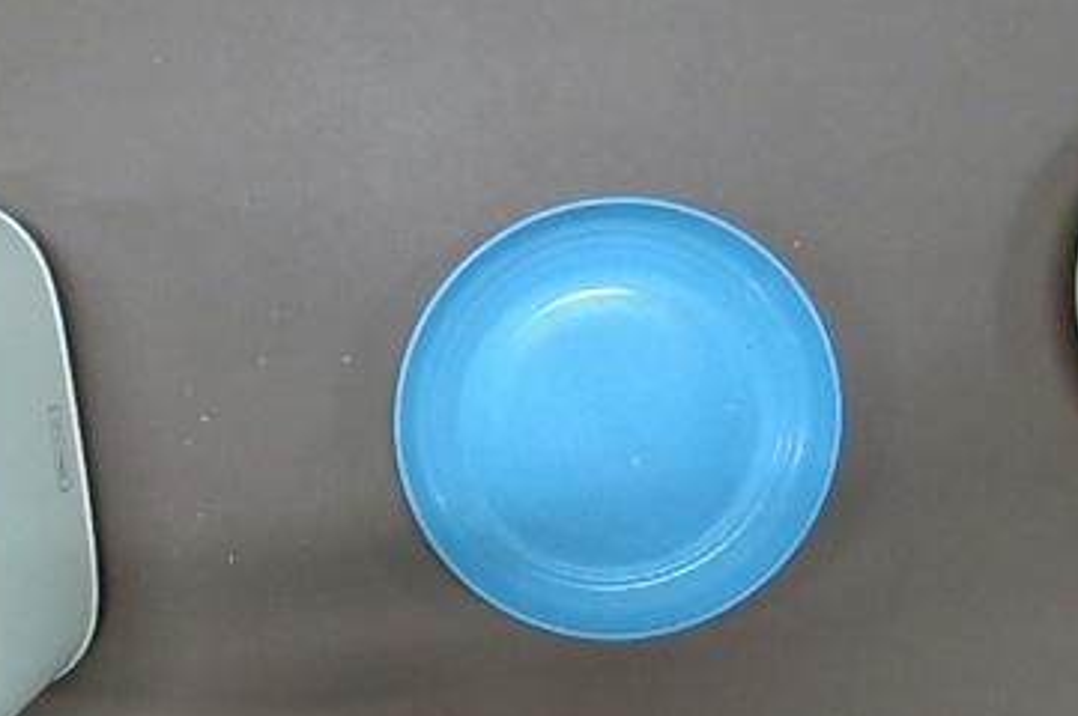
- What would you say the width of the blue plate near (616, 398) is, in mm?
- 199mm.
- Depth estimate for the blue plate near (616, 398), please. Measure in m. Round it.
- 0.53m.
